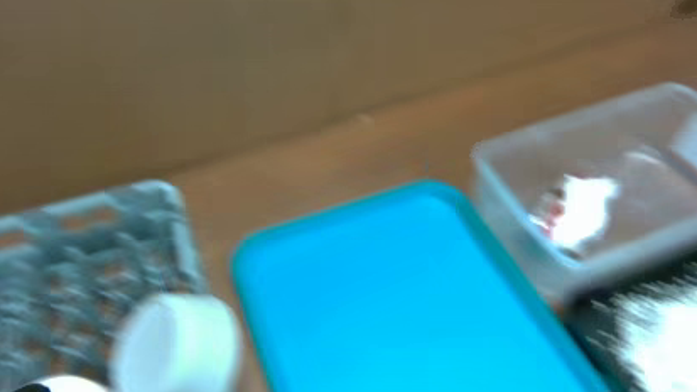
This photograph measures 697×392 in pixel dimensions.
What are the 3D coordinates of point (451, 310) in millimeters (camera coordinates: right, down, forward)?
(113, 126, 604)

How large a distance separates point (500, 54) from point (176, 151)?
516mm

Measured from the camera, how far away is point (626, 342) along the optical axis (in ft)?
1.908

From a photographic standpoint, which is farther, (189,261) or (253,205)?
(253,205)

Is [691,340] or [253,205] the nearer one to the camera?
[691,340]

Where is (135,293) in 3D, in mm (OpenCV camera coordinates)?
(-236, 108, 593)

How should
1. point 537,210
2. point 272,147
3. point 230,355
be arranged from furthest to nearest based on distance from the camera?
1. point 272,147
2. point 537,210
3. point 230,355

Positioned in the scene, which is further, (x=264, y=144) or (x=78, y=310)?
(x=264, y=144)

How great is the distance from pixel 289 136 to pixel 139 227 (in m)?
0.263

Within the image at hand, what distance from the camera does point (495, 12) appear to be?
2.646 ft

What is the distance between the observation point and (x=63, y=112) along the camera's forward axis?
61.0cm

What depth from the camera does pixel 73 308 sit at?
57.8 cm

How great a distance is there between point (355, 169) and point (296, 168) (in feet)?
0.263

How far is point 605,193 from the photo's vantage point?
2.256 ft

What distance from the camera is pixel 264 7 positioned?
63.0 centimetres

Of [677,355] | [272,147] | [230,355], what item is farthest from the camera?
[272,147]

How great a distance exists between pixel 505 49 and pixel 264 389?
629 millimetres

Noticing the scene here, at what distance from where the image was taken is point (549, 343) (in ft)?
1.904

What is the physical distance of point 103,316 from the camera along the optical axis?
575mm

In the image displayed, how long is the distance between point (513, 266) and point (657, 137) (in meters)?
0.313

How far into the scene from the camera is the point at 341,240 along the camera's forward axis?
66.3 centimetres

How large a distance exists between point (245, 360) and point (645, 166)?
1.927 feet

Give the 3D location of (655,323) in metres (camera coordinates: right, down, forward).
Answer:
(0.331, 0.138, 0.598)
